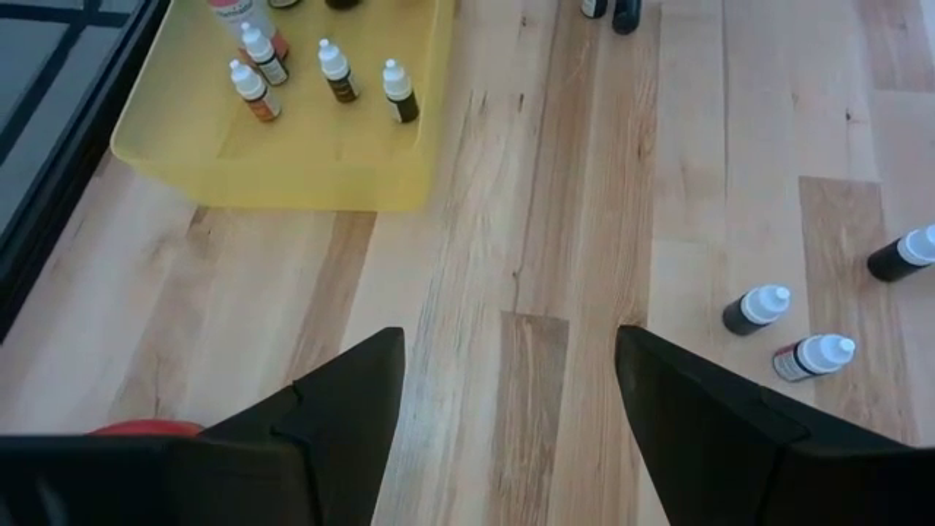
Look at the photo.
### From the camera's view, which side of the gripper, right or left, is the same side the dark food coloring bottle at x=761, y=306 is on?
right

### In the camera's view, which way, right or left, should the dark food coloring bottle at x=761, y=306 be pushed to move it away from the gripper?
right

